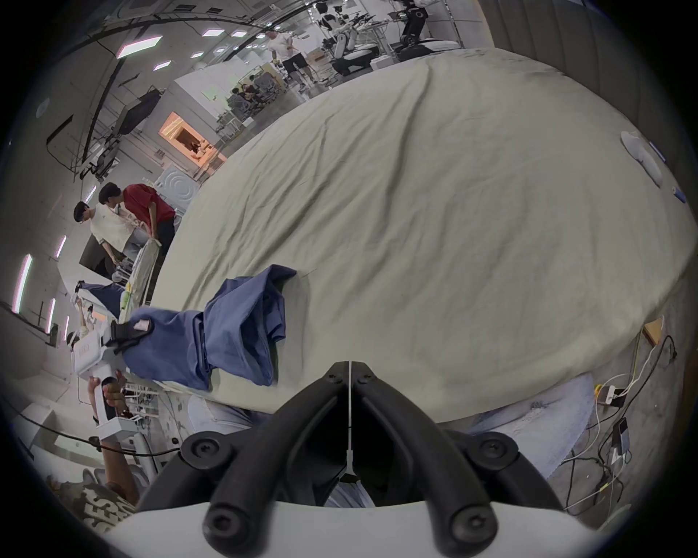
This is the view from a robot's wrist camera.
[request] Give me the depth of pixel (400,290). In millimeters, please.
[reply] Roughly 198 mm from the viewpoint.
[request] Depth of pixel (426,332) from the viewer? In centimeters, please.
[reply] Pixel (426,332) sits about 17.2 cm away.
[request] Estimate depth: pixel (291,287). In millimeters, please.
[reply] Looks like 267 mm.
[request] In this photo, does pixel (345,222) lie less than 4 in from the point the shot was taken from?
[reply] no
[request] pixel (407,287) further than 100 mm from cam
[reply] yes
